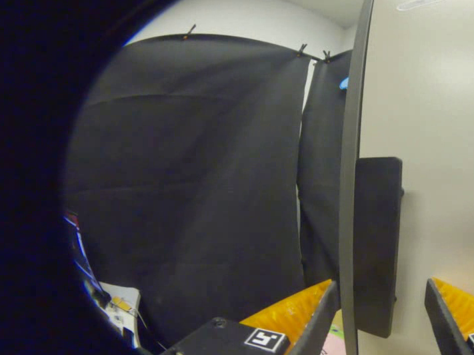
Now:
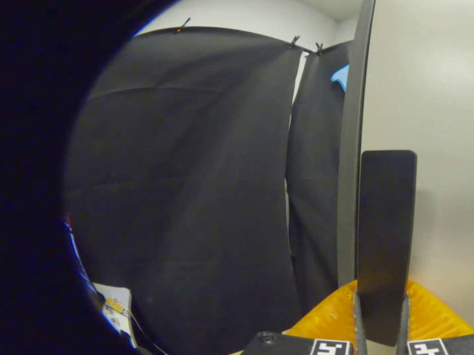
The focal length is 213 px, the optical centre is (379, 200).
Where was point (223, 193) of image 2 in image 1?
[235, 198]
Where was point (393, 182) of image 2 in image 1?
[381, 188]
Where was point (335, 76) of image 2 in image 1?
[343, 84]
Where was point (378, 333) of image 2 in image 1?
[374, 325]
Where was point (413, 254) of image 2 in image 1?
[408, 252]
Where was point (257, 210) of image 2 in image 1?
[268, 216]
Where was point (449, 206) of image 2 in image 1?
[440, 207]
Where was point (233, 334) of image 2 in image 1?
hidden
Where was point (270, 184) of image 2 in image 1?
[281, 190]
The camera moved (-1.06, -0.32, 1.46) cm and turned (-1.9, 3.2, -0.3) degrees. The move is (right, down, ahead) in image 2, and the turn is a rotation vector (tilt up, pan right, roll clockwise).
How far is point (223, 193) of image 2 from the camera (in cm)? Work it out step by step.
In image 1: (235, 198)
Lens distortion: too large to triangulate
Depth by eye: about 65.8 cm
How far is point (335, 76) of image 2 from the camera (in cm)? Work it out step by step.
In image 1: (343, 84)
Lens distortion: too large to triangulate
Depth by eye: about 80.7 cm
